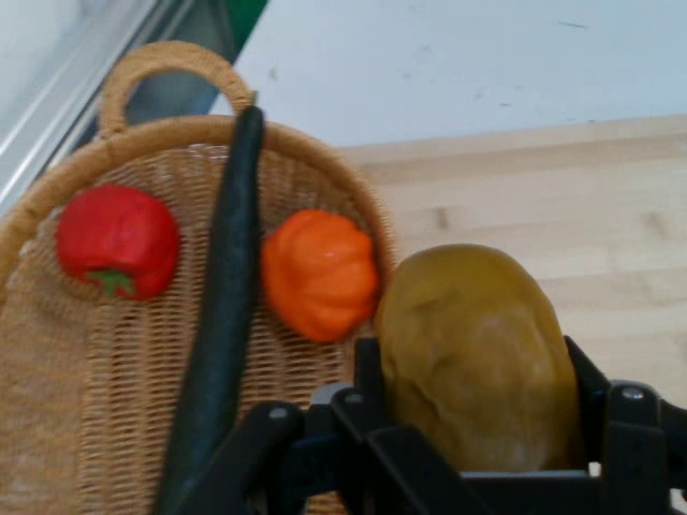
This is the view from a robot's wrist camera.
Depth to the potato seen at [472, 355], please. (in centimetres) 15.0 cm
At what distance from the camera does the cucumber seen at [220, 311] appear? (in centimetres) 37.8 cm
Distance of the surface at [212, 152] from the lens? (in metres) 0.468 m
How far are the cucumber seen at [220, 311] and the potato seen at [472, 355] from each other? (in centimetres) 25.0 cm
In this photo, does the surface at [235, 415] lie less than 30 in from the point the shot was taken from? yes
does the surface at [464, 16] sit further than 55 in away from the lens no
